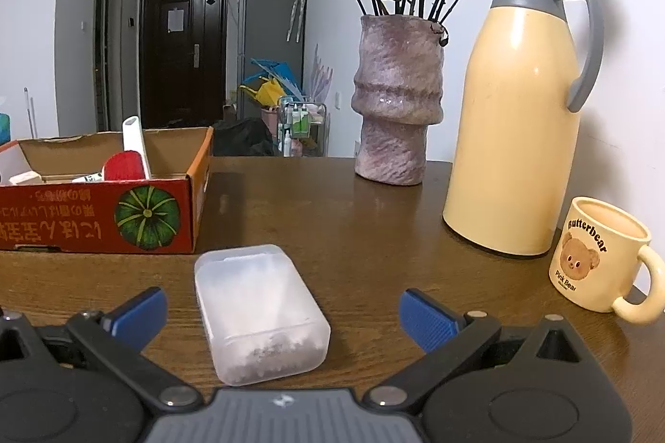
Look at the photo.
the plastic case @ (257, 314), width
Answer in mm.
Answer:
About 62 mm.
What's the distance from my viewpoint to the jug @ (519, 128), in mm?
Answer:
About 276 mm.
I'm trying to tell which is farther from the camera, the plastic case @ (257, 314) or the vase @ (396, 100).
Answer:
The vase.
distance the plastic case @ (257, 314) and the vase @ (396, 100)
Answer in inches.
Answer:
About 14.4 in.
